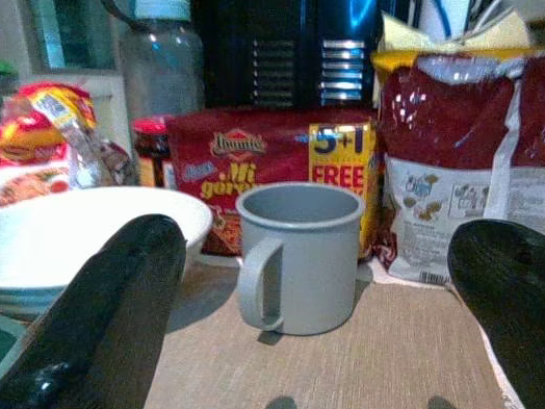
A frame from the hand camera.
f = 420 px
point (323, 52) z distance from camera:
50.2 cm.
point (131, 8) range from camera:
43.8 cm.
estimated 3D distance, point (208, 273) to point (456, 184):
19.9 cm.
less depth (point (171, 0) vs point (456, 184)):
Point (456, 184).
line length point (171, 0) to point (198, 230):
29.0 cm.
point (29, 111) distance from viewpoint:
39.0 cm.
